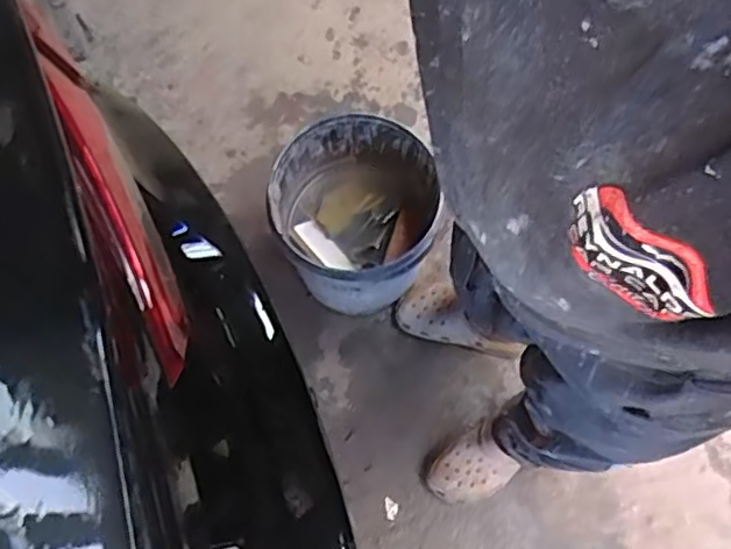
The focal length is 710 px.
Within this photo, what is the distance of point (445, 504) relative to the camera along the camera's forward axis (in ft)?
4.304

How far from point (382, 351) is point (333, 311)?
0.427 ft

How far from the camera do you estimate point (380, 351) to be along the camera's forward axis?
4.656 ft

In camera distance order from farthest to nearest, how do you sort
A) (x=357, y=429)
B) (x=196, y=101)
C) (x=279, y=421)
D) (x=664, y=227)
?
(x=196, y=101) > (x=357, y=429) > (x=279, y=421) > (x=664, y=227)

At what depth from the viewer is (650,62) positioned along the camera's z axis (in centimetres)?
22.1

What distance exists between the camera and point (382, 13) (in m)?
1.651

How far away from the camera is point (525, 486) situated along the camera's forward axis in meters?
1.318

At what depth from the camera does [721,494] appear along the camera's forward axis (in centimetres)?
130.9

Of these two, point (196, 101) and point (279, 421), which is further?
point (196, 101)

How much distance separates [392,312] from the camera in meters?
1.412

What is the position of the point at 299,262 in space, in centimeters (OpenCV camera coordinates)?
(-10.8, -2.0, 116.9)

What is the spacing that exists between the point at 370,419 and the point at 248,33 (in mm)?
930

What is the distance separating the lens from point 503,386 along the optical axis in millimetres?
1391

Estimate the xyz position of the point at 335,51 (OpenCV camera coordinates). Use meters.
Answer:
(-0.068, -0.509, 1.624)

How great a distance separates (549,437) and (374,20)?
1.117 meters

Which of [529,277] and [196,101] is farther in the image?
[196,101]

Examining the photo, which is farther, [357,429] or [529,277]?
[357,429]

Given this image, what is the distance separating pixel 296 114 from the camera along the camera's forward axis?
1.581 m

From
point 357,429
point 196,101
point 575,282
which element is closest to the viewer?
point 575,282

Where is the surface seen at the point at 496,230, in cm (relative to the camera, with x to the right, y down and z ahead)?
(7.8, -2.6, 42.1)

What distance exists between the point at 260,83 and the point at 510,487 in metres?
1.016

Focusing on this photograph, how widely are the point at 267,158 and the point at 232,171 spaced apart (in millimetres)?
82

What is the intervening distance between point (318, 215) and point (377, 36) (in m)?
0.516
